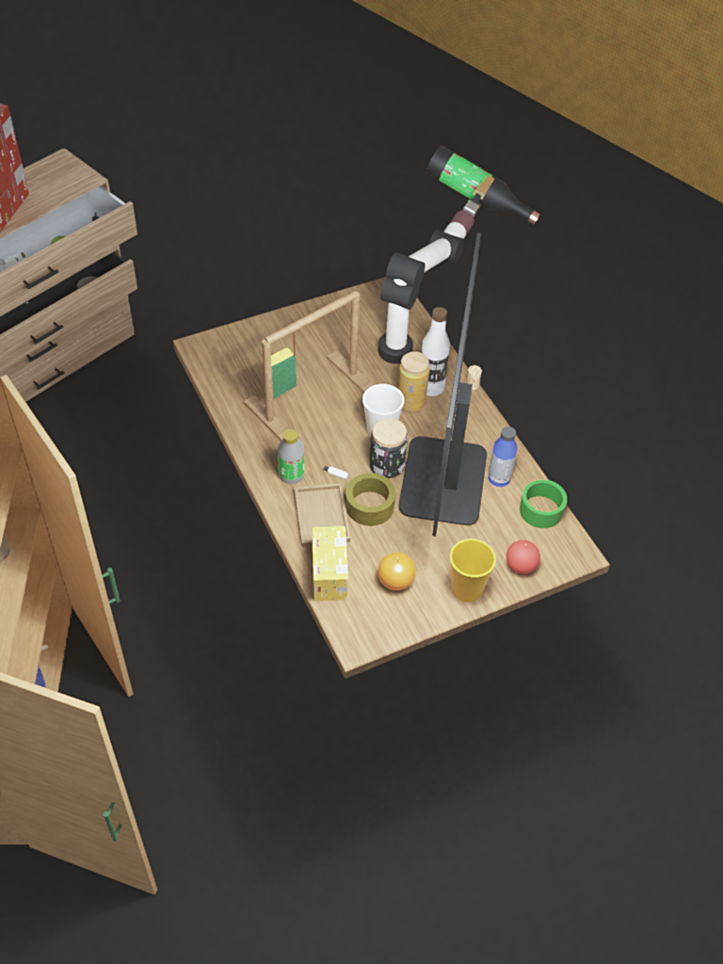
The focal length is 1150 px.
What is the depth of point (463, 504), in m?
2.416
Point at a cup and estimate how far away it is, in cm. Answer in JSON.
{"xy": [381, 404], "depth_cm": 253.0}
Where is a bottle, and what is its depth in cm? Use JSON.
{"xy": [437, 352], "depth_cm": 250.8}
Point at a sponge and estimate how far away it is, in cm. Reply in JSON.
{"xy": [283, 372], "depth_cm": 246.5}
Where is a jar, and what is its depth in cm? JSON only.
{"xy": [413, 380], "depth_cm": 250.1}
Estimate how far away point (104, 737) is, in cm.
212.6
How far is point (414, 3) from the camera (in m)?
5.084
